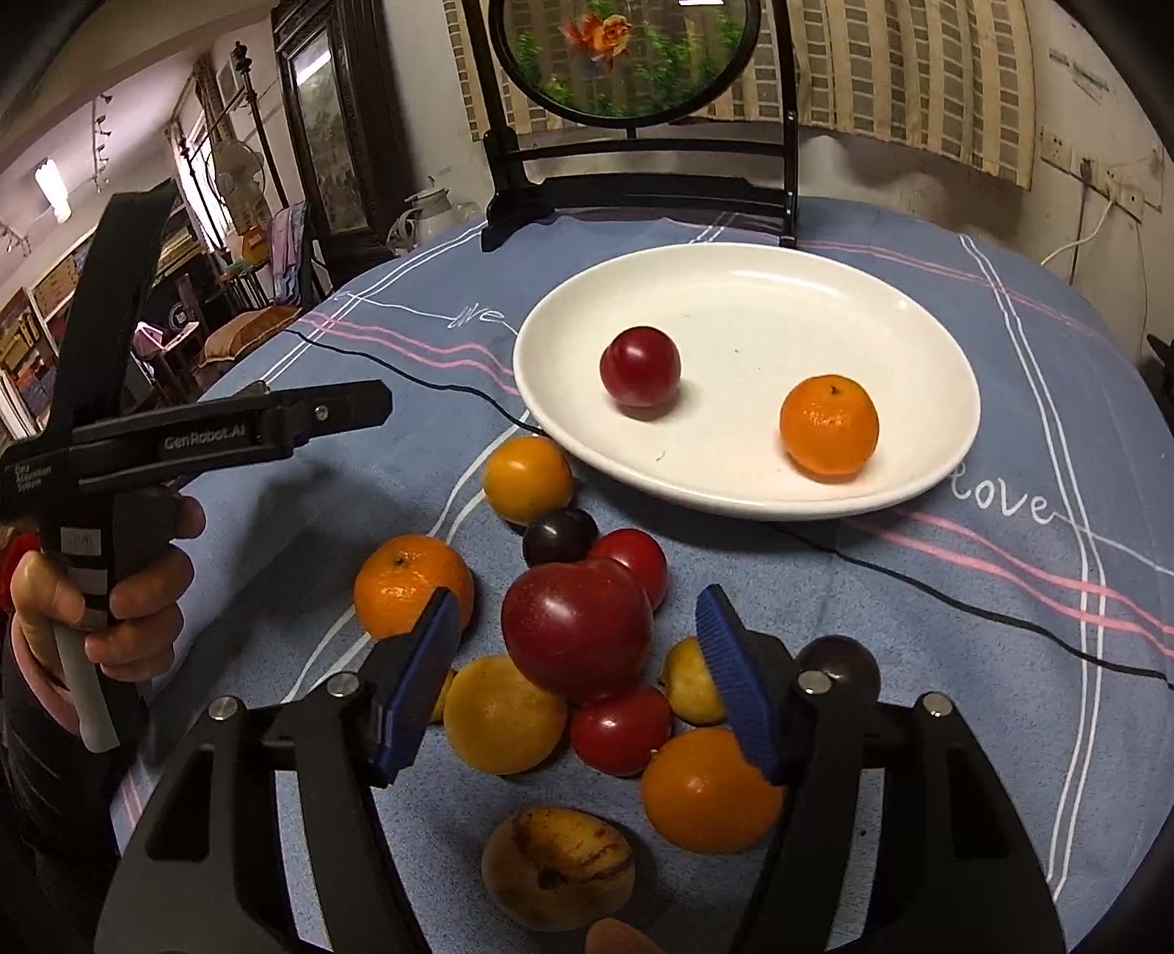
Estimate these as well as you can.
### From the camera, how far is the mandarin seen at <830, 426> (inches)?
6.1 inches.

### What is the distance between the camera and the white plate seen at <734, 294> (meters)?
0.285 meters.

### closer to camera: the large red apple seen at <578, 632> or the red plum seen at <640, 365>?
The large red apple.

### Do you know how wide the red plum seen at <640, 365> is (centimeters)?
3.8 centimeters.

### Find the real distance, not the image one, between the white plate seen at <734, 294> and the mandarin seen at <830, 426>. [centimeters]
16.9 centimeters.

